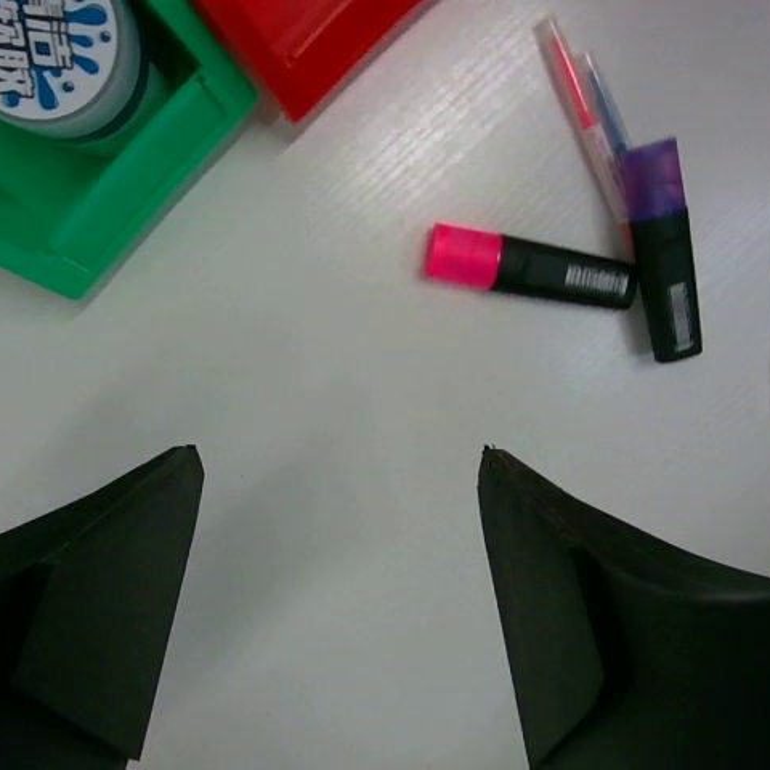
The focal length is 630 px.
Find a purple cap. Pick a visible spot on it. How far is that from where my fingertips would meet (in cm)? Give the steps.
Where the fingertips would meet: at (333, 464), depth ≈ 14.9 cm
Purple cap: at (653, 185), depth ≈ 28.6 cm
Ahead = object depth − fingertip depth = 28.6 − 14.9 = 13.7 cm
Right of the fingertips ≈ 14.0 cm
Down from the fingertips ≈ -11.0 cm
Total distance = √(ahead² + right² + down²) = √(13.7² + 14.0² + (-11.0)²) = 22.5 cm
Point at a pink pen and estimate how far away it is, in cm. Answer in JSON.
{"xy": [603, 161], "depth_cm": 30.0}
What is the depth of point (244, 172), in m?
0.294
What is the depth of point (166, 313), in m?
0.304
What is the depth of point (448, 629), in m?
0.349
